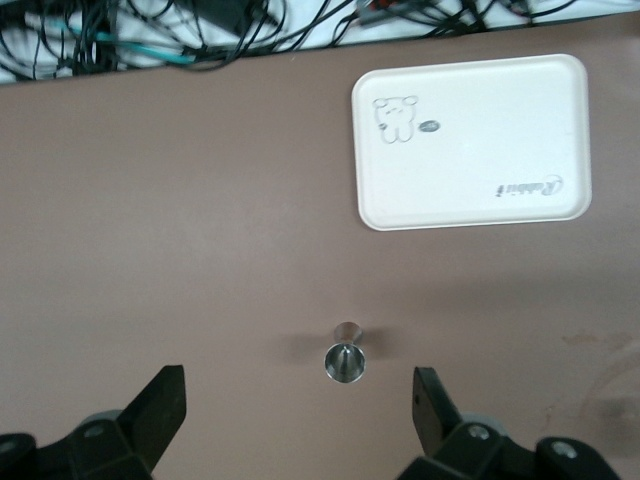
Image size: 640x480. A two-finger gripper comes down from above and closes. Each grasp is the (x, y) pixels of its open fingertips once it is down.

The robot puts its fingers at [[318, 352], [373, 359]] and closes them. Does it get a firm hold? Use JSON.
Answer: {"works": true}

